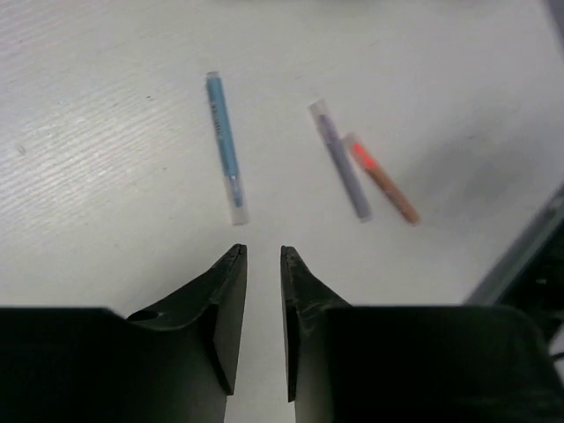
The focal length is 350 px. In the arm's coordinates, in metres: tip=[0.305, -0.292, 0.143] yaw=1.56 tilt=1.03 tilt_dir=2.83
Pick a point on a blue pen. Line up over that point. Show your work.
Blue pen: at (224, 136)
Going straight down, the gripper lands at: (195, 247)
Gap right in the picture ≈ 0.019 m
Gap up in the picture ≈ 0.087 m
Picture right, in the arm's axes = (cos(yaw), sin(yaw)) = (cos(1.56), sin(1.56)) = (0.011, 1.000)
Picture up, in the arm's axes = (-sin(yaw), cos(yaw)) = (-1.000, 0.011)
Move = gap right * picture right + gap up * picture up = 0.019 * (0.011, 1.000) + 0.087 * (-1.000, 0.011) = (-0.087, 0.020) m
Target = tip + move = (0.305, -0.292) + (-0.087, 0.020) = (0.218, -0.272) m
Length of the move = sqrt((-0.087)^2 + 0.020^2) = 0.089 m
Lined up to begin with (within 0.02 m)? 0.089 >= 0.02, so no
